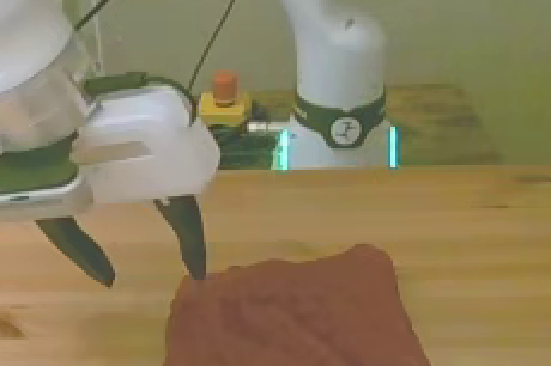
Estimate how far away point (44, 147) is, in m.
0.64
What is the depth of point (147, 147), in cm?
63.1
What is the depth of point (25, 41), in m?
0.58
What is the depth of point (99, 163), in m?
0.66
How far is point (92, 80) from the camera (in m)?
0.62
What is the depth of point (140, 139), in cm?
62.7
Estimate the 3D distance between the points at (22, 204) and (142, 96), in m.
0.15
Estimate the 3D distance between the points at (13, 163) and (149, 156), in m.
0.11
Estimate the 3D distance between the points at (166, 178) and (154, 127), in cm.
4.6
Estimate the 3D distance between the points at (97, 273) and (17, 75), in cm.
22.4
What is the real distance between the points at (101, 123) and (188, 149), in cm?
5.9
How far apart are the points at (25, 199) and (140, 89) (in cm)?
14.9
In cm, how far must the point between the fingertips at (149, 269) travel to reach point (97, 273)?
4.4
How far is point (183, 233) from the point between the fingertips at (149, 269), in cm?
7.4
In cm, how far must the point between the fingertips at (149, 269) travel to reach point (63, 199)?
10.4
